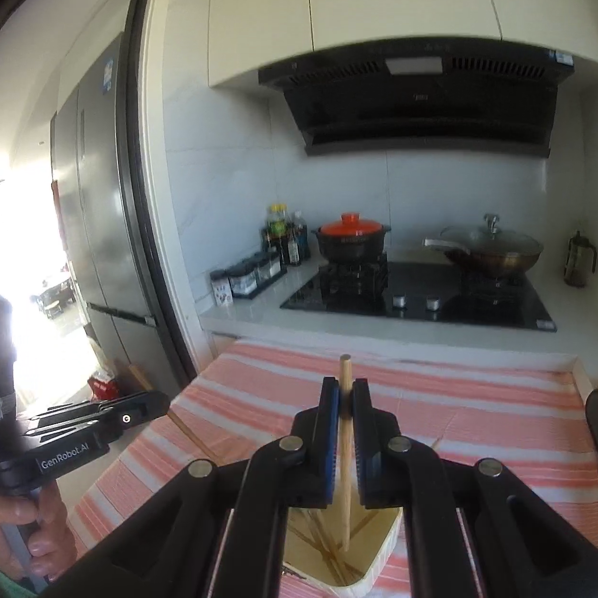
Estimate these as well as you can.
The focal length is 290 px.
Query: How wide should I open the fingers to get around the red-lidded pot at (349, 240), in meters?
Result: roughly 0.200 m
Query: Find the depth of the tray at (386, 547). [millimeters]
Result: roughly 211 mm
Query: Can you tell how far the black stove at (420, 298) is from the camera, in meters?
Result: roughly 0.813 m
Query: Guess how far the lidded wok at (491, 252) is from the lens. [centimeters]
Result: roughly 64.9 cm
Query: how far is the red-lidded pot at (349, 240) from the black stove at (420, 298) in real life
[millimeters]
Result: roughly 259 mm
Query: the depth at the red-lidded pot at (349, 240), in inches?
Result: roughly 32.6 in
